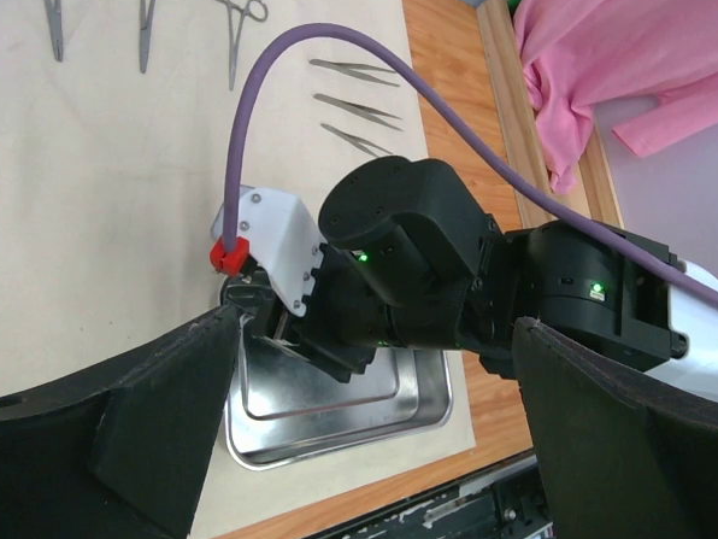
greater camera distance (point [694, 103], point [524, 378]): point [694, 103]
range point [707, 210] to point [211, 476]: 79.5 centimeters
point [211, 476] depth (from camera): 37.2 centimeters
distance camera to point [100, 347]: 34.9 centimeters
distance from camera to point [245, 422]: 39.7 centimeters
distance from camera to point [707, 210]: 71.7 centimeters
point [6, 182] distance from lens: 34.0 centimeters
